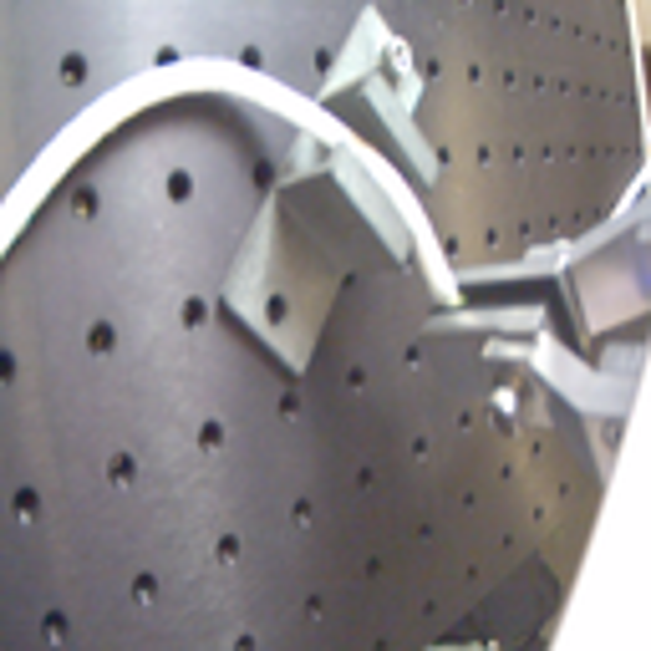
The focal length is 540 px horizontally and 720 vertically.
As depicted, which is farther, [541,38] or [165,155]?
[541,38]

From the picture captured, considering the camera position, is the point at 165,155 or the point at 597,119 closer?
the point at 165,155

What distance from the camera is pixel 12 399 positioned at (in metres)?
0.109

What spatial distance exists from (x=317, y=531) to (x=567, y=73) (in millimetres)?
211

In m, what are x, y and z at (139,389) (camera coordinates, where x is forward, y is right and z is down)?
(0.128, -0.048, 0.011)

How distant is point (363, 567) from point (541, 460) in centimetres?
11.0

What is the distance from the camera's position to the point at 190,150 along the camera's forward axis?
0.134m

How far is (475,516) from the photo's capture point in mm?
209

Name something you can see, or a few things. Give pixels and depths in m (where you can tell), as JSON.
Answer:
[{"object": "cable", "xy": [231, 89]}, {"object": "grey clip", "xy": [302, 251], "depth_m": 0.152}]

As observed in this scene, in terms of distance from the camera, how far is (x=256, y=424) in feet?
0.487

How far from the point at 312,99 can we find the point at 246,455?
3.20 inches

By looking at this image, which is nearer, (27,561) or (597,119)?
(27,561)

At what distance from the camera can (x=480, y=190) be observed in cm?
20.4

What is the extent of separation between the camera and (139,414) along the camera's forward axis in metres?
0.128

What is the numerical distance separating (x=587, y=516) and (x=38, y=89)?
60.7cm

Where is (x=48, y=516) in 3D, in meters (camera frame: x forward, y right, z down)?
(0.114, -0.068, 0.034)

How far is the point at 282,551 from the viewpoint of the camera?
155mm

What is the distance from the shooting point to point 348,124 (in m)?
0.148
